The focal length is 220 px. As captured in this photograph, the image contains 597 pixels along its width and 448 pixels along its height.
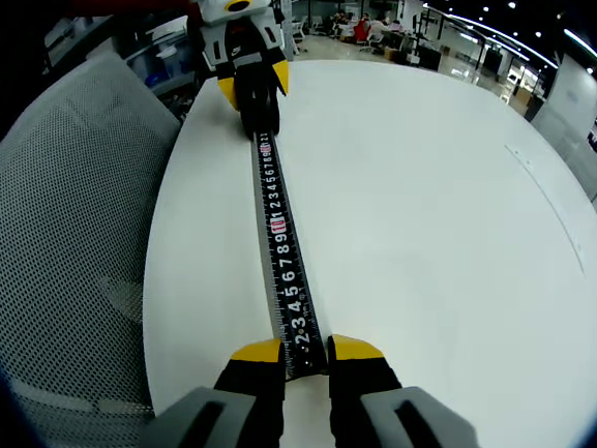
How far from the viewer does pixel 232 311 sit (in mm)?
136

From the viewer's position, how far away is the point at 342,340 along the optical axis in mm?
94

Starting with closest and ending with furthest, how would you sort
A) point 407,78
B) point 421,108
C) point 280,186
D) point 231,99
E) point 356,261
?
point 356,261, point 280,186, point 231,99, point 421,108, point 407,78

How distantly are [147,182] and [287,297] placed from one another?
239 millimetres

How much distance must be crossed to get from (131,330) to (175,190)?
148 millimetres

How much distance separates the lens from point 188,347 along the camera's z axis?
121 millimetres

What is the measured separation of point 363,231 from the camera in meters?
0.168

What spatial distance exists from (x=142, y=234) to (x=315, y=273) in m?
0.198

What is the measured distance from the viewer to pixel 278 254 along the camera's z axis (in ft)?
0.497

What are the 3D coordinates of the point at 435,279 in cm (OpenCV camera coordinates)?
(10.4, 4.2, 14.0)

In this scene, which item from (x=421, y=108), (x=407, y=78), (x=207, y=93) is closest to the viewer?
(x=421, y=108)

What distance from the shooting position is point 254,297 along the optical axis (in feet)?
0.466

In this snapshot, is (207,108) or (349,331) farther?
(207,108)

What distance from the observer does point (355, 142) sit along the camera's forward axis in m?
0.237

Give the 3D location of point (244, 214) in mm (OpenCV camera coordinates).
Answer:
(-46, -8, 183)

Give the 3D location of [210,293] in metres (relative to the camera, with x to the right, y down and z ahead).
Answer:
(-0.064, 0.049, 0.144)

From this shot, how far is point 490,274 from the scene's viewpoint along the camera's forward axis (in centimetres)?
13.6

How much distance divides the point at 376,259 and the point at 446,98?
484 millimetres

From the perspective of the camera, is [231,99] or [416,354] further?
[231,99]

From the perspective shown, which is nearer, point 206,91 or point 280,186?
point 280,186

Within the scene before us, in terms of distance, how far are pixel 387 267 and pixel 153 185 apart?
287 mm

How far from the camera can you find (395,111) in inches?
11.50

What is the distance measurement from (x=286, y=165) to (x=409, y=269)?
5.94 inches
